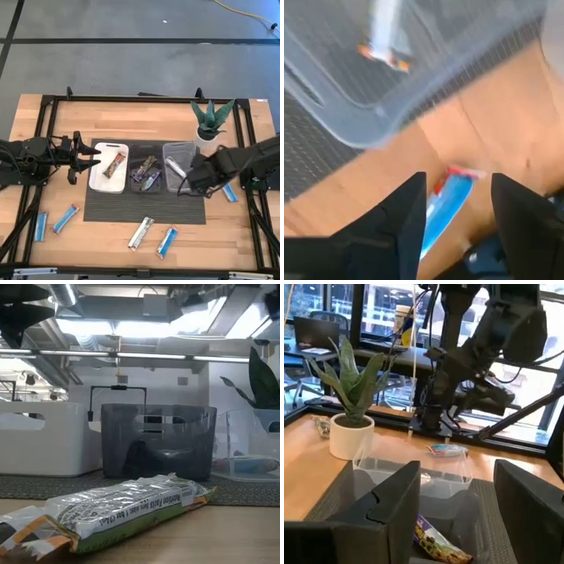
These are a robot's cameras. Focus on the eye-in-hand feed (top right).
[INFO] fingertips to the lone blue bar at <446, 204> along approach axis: 120 millimetres
